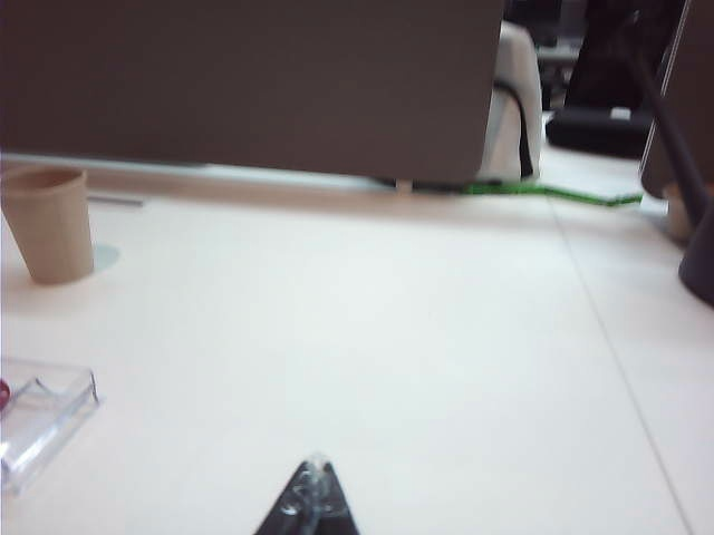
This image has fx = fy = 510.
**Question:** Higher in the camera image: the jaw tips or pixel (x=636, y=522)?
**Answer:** the jaw tips

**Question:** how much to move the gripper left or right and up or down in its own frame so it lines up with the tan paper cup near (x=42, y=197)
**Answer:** 26.7 centimeters left, then 9.3 centimeters down

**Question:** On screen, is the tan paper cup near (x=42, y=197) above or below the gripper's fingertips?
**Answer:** above

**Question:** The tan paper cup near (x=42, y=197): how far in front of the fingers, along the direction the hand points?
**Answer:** 32.8 centimeters

